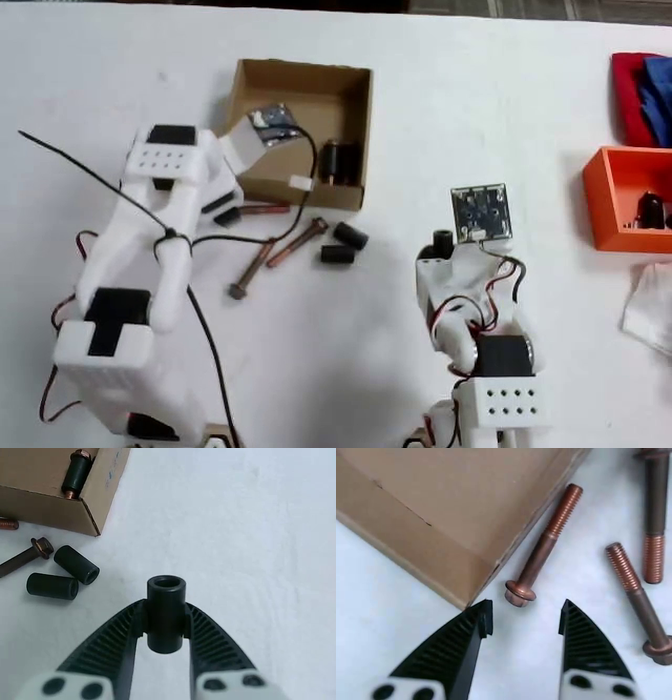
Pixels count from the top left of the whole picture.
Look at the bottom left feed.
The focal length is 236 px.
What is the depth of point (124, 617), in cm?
11.3
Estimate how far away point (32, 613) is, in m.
0.192
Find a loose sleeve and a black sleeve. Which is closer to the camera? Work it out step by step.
Loose sleeve: pixel (75, 563), depth ≈ 19.1 cm
Black sleeve: pixel (165, 590), depth ≈ 11.6 cm
Depths: 11.6 < 19.1
Closer to the camera: black sleeve
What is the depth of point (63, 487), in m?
0.219
